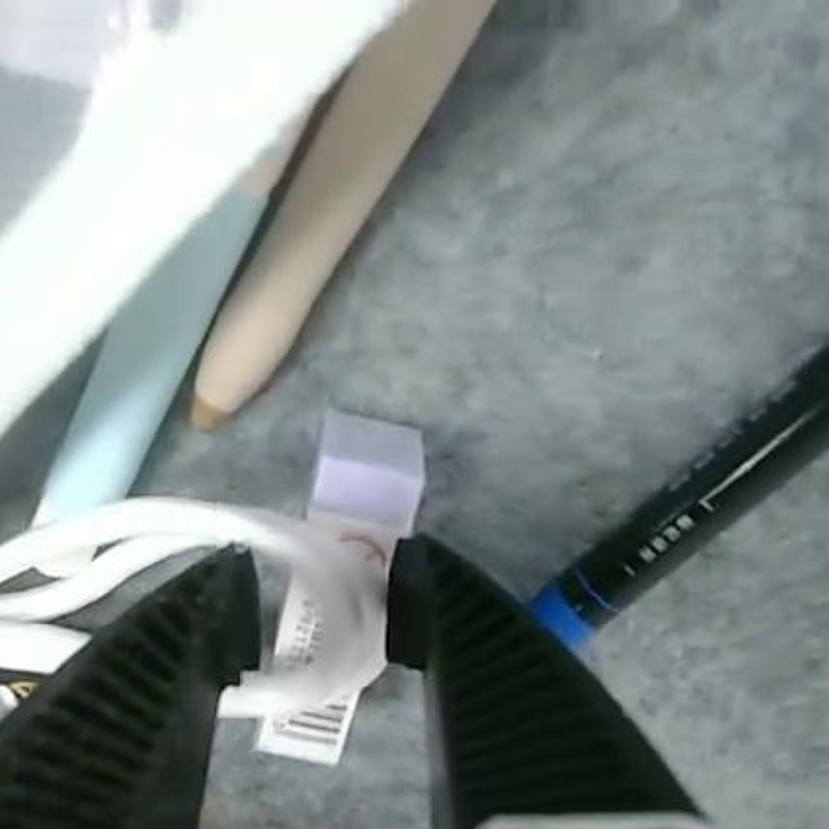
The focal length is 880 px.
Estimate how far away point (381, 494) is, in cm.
12.8
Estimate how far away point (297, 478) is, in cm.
14.1
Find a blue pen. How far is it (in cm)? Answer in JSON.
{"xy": [771, 420], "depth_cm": 12.6}
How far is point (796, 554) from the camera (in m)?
0.141
